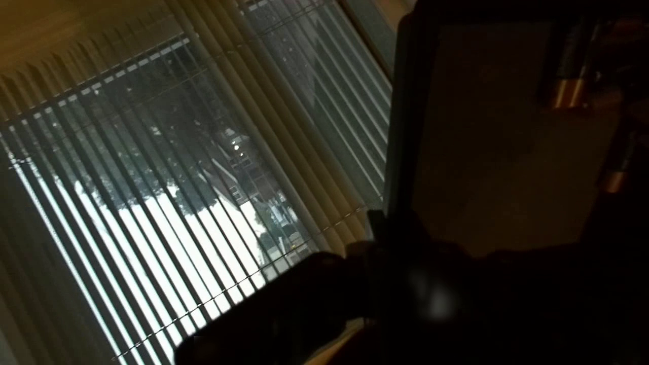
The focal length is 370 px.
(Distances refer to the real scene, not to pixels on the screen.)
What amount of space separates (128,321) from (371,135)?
448mm

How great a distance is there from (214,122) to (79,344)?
36.1 centimetres

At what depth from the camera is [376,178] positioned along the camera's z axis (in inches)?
22.73

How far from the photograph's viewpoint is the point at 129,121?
0.57m

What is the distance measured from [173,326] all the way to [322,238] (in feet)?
0.79

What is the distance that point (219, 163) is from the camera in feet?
1.86

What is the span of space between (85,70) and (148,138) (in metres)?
0.15

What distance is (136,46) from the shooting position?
0.60 m

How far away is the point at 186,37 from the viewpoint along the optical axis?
0.61m

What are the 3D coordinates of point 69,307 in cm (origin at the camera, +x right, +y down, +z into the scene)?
(-35.5, 16.9, 51.4)

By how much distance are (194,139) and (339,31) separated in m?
0.30

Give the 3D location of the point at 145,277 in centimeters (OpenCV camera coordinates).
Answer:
(-25.7, 13.1, 52.8)

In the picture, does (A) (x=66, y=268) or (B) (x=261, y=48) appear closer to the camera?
(A) (x=66, y=268)

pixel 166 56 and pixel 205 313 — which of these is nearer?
pixel 205 313

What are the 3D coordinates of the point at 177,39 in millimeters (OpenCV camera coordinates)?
(-246, -240, 612)

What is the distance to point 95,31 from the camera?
59.9cm

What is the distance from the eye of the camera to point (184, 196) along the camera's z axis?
21.69 inches

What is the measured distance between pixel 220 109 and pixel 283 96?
102mm

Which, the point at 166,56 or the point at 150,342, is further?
the point at 166,56

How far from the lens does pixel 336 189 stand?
1.869 feet

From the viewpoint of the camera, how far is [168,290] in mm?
527
